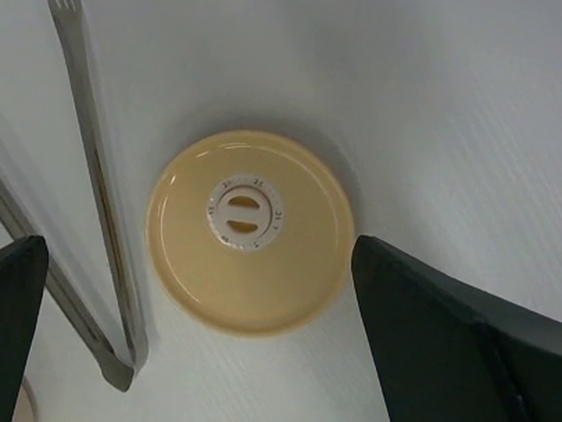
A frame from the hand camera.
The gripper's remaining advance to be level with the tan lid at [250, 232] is 87 mm.
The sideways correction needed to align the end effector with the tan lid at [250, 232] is 27 mm right.
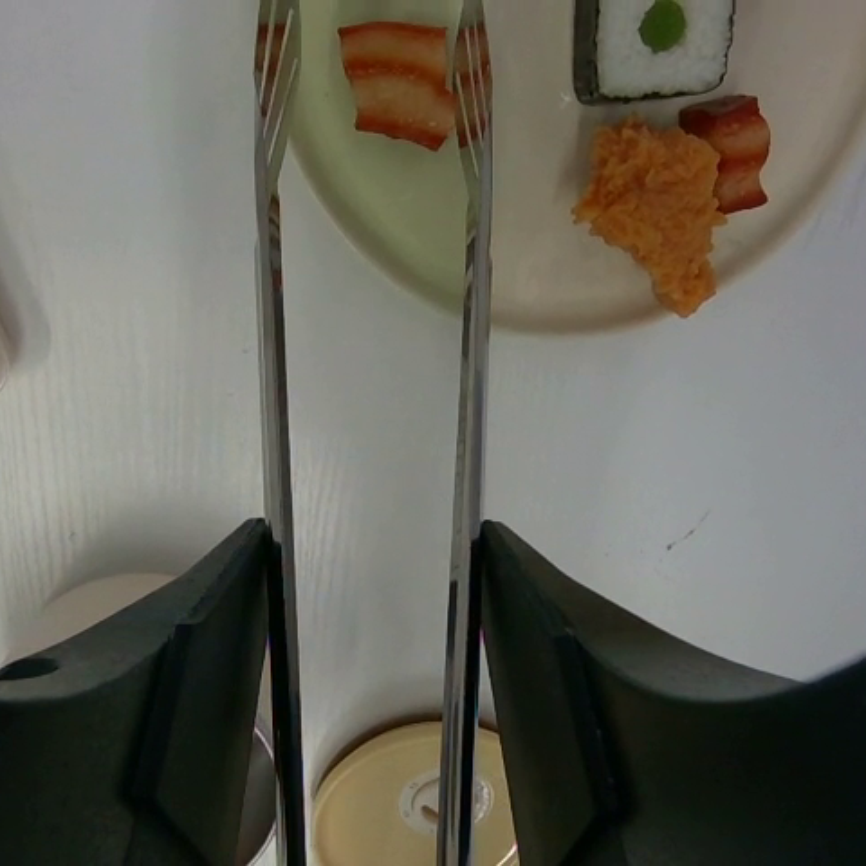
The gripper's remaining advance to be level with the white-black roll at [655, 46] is 141 mm.
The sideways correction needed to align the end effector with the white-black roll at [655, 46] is 84 mm right.
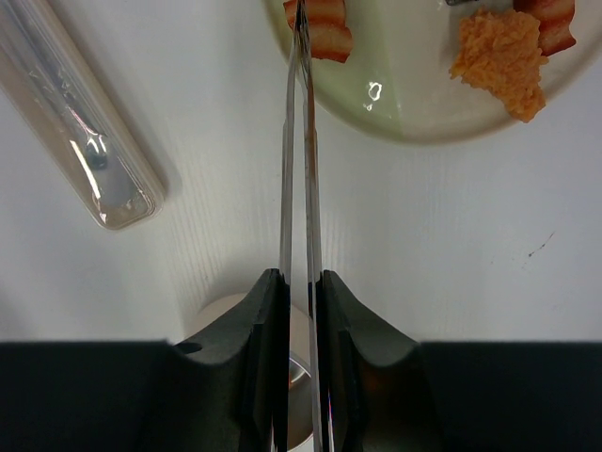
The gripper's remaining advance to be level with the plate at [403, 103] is 126 mm.
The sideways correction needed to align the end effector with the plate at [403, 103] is 64 mm right.
